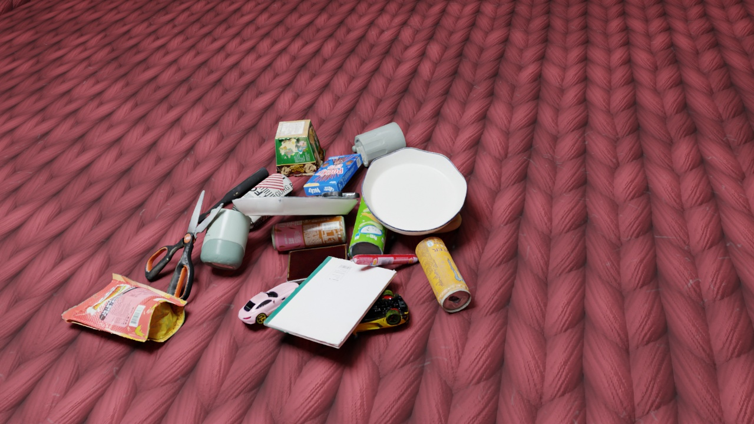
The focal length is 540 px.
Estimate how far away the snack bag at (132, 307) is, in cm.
99.6
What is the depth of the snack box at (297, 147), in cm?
131.9
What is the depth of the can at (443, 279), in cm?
98.8
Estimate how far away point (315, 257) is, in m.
1.054
